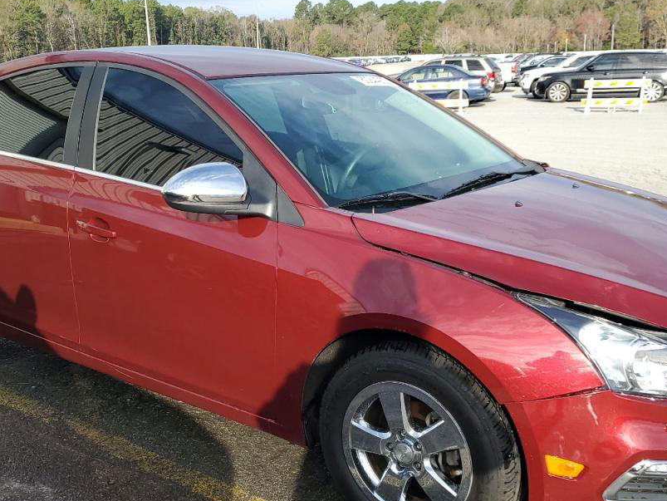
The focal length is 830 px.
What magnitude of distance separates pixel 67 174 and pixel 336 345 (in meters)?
1.64

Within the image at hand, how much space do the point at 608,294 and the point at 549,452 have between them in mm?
528

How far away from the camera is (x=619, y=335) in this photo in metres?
2.56

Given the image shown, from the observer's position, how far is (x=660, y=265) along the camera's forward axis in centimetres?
288

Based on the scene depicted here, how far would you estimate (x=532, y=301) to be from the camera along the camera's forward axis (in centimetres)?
265

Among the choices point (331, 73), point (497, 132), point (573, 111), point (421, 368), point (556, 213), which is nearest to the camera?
point (421, 368)

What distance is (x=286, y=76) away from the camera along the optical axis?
3970mm

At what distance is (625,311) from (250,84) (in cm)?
194

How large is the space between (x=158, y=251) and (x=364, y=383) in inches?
43.3

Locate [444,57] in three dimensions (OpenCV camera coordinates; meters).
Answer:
(5.06, -8.74, 38.78)

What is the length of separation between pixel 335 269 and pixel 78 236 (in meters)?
1.40

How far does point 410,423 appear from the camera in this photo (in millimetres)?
2901

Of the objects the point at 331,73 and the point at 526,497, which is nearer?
the point at 526,497

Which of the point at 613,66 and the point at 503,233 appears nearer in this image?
the point at 503,233

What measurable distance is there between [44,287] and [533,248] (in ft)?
7.83

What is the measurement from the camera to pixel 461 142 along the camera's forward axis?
164 inches

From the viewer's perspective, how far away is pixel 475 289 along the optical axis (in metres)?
2.72

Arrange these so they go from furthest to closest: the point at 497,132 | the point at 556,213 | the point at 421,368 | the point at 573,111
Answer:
the point at 573,111, the point at 497,132, the point at 556,213, the point at 421,368

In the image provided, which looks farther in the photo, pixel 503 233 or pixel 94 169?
pixel 94 169

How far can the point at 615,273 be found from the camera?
2745mm

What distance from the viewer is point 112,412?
4.26 m

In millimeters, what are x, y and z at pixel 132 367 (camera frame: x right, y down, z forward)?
(-913, 531, 3746)

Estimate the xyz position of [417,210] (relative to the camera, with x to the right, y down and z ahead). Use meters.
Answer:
(0.32, -0.15, 3.21)
